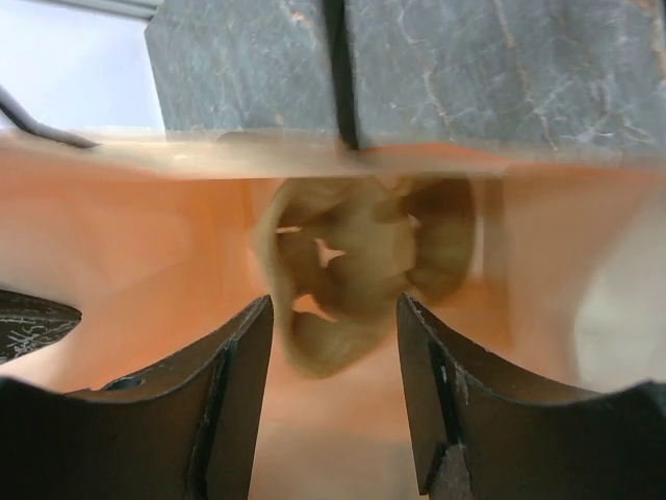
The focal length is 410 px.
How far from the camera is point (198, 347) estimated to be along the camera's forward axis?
0.310 ft

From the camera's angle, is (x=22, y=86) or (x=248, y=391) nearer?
(x=248, y=391)

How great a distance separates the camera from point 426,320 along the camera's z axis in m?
0.112

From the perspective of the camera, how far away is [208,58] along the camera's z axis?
588mm

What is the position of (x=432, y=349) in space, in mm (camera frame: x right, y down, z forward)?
(22, 23, 94)

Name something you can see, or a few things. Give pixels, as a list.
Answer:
- cup carrier (364, 266)

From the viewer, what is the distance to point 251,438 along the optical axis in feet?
0.359

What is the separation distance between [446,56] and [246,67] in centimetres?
29.8

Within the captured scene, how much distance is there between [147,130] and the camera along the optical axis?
0.728 meters

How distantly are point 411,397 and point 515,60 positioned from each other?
0.273 meters

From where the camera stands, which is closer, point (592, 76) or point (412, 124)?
point (592, 76)

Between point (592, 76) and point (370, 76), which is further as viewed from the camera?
point (370, 76)

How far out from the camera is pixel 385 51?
371mm

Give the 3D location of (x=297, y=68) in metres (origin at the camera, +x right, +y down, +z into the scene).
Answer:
(-0.047, -0.207, 0.459)

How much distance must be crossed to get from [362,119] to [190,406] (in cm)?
37.7

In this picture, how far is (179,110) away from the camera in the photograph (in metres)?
0.685

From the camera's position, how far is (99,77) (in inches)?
26.83

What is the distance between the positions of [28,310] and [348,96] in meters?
0.352
